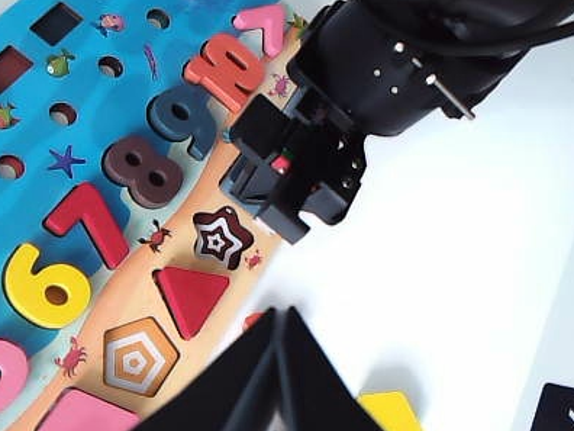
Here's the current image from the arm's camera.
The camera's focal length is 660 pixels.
Let me know whether the surface at (19, 274) is farther from the camera than 670 mm. No
What distance is there between the surface at (399, 395) and the surface at (118, 174)? Measure in mm. About 194 mm
What's the camera depth reading for the surface at (234, 279)? Measure in mm. About 367 mm
Of the surface at (571, 314) and the surface at (474, 350), which lies nearer to the camera? The surface at (474, 350)
Tell me the distance between the camera and the surface at (567, 186). Measure in mm. About 471 mm
